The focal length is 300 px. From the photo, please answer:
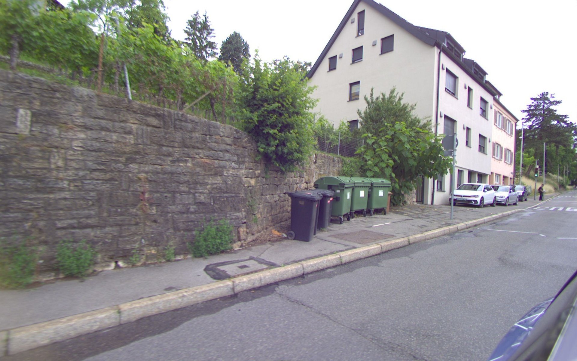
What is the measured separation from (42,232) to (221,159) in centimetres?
296

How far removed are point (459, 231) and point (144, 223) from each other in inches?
365

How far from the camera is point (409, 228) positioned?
29.1 ft

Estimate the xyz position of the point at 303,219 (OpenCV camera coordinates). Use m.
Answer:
(0.42, 0.91, 6.69)

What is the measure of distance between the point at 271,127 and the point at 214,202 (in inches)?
85.5

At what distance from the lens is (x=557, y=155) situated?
7183 centimetres

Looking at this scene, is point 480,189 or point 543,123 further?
point 543,123

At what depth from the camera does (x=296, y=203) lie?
6.78 metres

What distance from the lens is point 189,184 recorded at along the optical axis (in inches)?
212

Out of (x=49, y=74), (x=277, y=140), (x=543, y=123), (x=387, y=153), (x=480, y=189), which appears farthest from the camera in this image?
(x=543, y=123)

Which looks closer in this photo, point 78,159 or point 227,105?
point 78,159

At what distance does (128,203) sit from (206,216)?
133cm

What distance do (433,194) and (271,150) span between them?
14.4 meters

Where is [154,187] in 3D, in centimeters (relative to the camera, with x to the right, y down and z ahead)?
(-216, 17, 497)

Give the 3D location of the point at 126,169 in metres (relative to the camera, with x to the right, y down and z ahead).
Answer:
(-2.50, -0.12, 4.73)

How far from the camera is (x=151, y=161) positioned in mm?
5041

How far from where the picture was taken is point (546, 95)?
64.4 m

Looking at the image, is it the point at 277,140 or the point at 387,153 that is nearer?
the point at 277,140

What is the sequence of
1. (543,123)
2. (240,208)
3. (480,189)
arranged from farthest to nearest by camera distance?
(543,123) → (480,189) → (240,208)

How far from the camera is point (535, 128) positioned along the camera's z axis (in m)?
63.5

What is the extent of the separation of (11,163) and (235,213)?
3409 millimetres

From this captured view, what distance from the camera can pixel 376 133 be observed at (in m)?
14.7

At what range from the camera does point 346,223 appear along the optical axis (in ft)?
30.4
